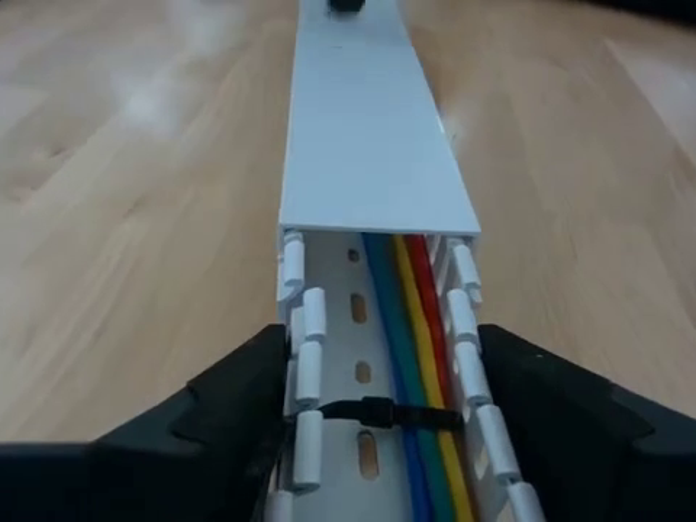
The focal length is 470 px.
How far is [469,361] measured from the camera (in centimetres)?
9.7

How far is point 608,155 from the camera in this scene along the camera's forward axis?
23.7 cm

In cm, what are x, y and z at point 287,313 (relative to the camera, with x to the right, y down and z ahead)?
(-1.3, 1.2, 10.5)

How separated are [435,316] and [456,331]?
0.101ft

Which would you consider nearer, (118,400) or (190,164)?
(118,400)

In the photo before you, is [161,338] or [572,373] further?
[161,338]

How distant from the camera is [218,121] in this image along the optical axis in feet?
0.794

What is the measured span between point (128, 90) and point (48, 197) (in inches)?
3.85

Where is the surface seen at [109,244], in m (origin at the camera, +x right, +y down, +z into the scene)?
(-0.090, -0.006, 0.175)

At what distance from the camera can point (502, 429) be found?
0.087 metres

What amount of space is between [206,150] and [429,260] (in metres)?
0.135

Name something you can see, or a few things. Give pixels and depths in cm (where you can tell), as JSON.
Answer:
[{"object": "black zip tie", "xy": [377, 415]}, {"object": "white slotted channel", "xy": [300, 348], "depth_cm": 9.4}, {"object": "flat white lid", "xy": [369, 123], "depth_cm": 15.4}, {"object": "cables", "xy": [408, 380]}]

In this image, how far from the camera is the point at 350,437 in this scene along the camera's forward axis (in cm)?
12.0

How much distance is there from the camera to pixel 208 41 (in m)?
0.316

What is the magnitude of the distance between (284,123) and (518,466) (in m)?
0.202

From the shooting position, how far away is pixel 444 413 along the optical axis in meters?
0.116

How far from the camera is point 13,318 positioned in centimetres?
14.9

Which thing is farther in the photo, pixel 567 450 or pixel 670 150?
pixel 670 150
